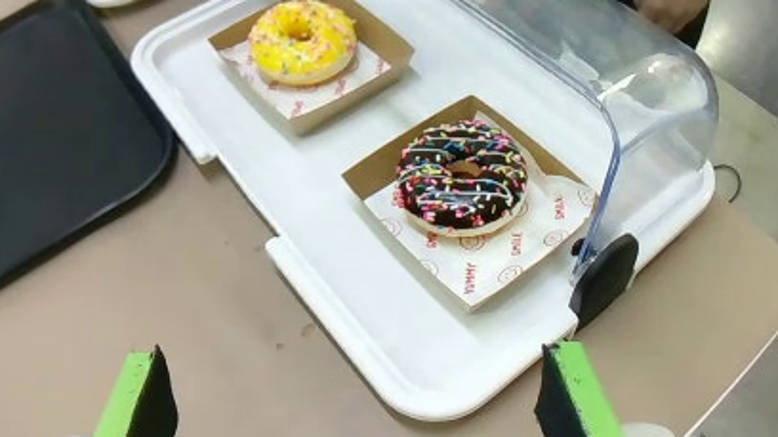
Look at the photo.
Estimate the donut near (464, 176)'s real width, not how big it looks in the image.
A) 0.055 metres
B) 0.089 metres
B
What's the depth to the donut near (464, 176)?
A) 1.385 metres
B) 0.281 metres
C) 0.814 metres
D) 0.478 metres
D
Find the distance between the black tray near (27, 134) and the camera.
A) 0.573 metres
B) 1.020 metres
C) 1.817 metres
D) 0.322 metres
A
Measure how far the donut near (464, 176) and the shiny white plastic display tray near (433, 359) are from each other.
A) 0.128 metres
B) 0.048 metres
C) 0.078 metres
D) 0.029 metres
A
